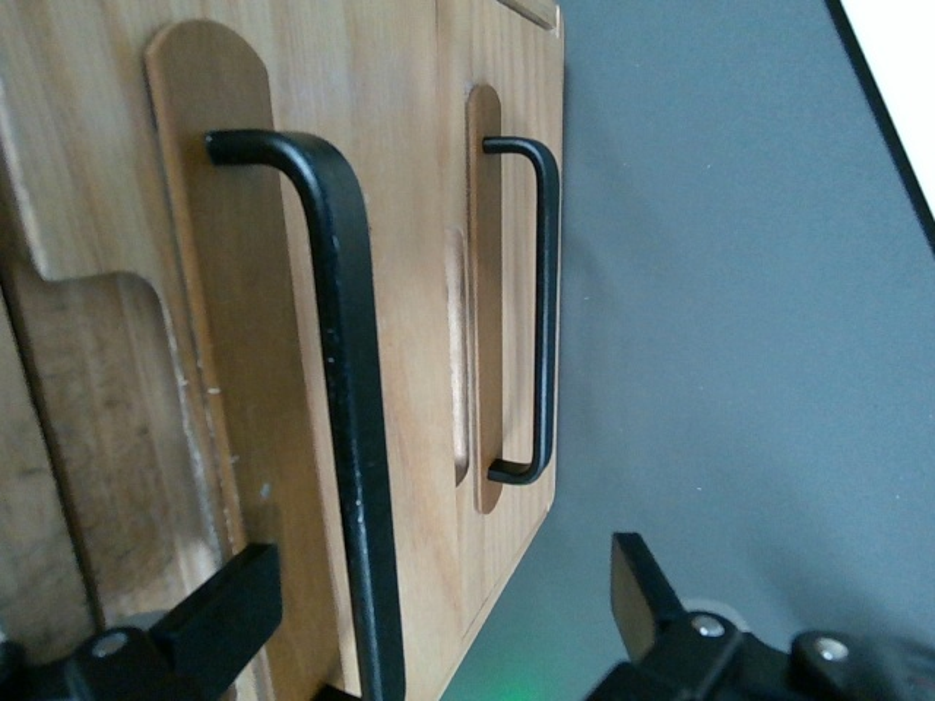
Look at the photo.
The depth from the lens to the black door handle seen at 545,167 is 0.237 m.
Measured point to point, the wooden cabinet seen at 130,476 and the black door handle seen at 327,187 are 0.077 m apart.
